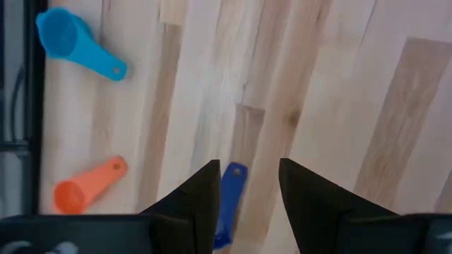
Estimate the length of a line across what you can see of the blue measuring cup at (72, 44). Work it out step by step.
Actual span ≈ 12.0 cm
Edge pixels: (41, 13), (103, 75)
Span in the image = √((103 - 41)² + (75 - 13)²) = 88 px
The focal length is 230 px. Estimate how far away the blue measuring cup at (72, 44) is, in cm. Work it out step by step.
Distance from the camera = focal length × actual span / span in the image = 230 × 12.0 / 88 = 31.4 cm
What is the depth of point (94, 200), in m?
0.385
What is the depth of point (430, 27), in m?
0.244
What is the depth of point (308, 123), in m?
0.288
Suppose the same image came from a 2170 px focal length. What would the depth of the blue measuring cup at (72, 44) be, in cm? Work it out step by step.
Distance from the camera = focal length × actual span / span in the image = 2170 × 12.0 / 88 = 295.9 cm
